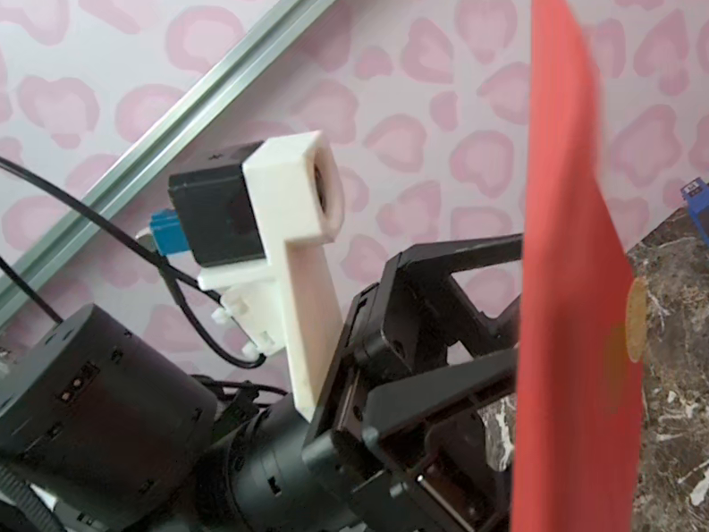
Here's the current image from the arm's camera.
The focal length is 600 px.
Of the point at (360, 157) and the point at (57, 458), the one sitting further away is the point at (360, 157).
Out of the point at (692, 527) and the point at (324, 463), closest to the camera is the point at (324, 463).
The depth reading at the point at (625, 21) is 56.8 cm.
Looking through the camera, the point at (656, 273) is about 55.8 cm away.
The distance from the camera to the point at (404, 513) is 18.5 cm.
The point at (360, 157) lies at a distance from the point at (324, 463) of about 48.3 cm.
